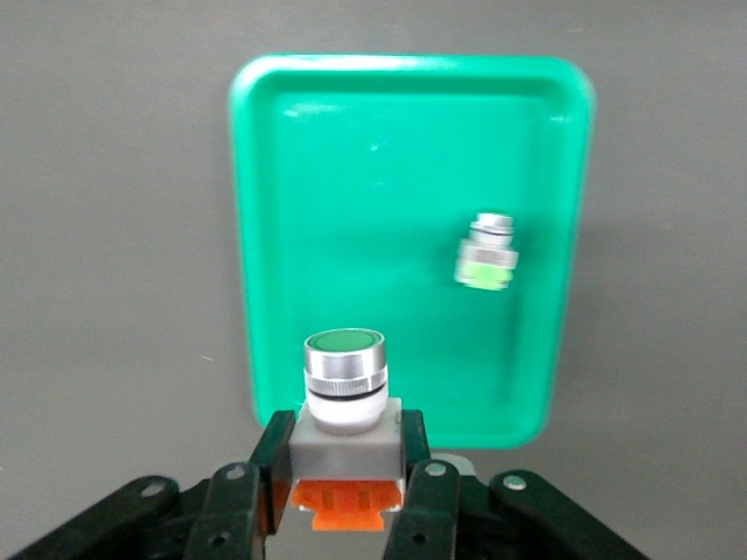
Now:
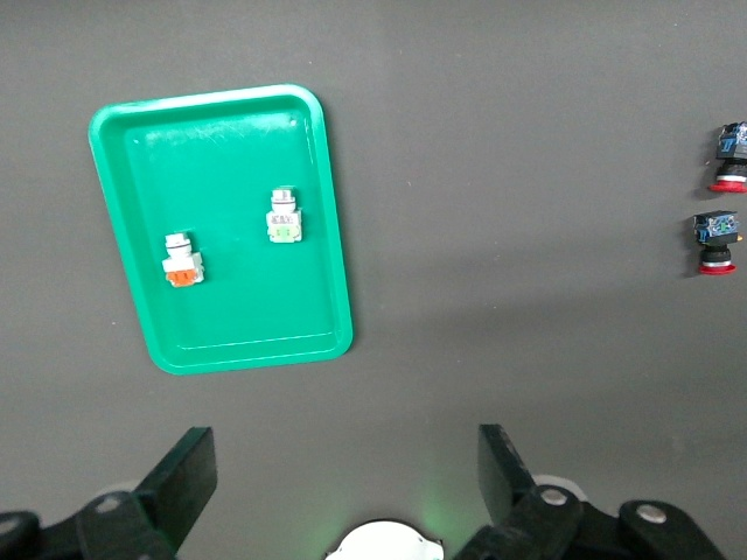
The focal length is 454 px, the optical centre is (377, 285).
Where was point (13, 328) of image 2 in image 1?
[71, 345]
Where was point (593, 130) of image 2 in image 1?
out of view
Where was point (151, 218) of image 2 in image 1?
[289, 225]
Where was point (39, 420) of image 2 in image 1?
[86, 464]
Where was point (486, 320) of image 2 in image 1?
[716, 422]
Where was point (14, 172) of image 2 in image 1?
[108, 134]
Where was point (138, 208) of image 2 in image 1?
[275, 208]
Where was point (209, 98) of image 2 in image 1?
[421, 63]
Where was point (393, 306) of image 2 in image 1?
[596, 387]
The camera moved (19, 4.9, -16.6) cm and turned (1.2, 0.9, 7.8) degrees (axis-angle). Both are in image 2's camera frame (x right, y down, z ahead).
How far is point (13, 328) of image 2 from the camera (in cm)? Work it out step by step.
Same point in image 1: (71, 345)
Lens distortion: small
With the camera's turn undone = (71, 345) rotated by (-1.2, -0.9, -7.8) degrees = (71, 397)
Shift in y = 397 − 328 = 69 px
Pixels from centre = 397 − 285 = 112 px
Depth = (focal length × move down − pixels from centre × move ahead) ÷ shift = (454 × 4.9 − 112 × (-16.6)) ÷ 69 = (2224.6 − (-1859.2)) ÷ 69 = 4083.8 ÷ 69 = 59.2 cm
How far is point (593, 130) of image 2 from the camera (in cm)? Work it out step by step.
Same point in image 1: out of view, so can't triangulate
Estimated depth ≈ 53.1 cm
